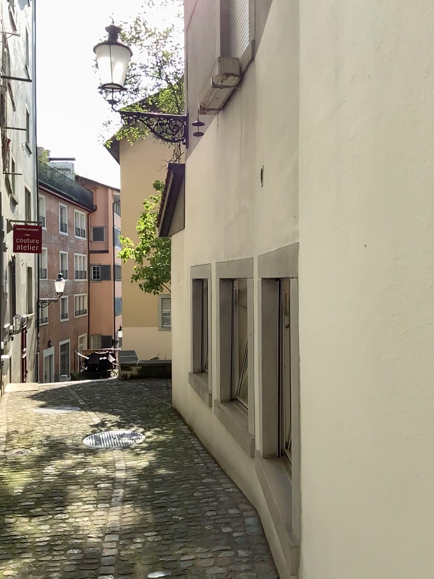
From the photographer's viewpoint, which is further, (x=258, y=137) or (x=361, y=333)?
(x=258, y=137)

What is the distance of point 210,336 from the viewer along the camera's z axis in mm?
4930

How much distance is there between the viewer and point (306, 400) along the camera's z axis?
1.99 metres

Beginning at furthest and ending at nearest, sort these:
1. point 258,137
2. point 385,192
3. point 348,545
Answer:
point 258,137
point 348,545
point 385,192

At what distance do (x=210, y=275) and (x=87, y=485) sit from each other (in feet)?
7.16

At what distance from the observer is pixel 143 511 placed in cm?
352

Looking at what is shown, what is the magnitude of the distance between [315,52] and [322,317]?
97 cm

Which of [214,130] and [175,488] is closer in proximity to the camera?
[175,488]

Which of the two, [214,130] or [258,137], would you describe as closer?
[258,137]

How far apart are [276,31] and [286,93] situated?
1.73ft

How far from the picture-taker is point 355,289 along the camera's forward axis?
1401 mm

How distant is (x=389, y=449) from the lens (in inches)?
44.8

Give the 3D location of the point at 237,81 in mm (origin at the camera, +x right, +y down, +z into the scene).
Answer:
(160, -1602, 3791)

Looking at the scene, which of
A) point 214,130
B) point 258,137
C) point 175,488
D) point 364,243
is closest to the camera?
point 364,243

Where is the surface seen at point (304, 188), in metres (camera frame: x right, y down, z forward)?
(0.35, -0.41, 1.97)

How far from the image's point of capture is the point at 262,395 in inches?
130

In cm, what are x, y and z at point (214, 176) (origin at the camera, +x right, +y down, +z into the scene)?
(-2, -108, 471)

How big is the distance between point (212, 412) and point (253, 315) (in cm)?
182

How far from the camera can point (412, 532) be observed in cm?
102

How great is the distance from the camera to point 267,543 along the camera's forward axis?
9.70 feet

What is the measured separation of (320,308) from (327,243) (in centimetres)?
24

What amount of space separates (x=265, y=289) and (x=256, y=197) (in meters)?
0.63

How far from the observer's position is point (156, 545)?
2989 mm
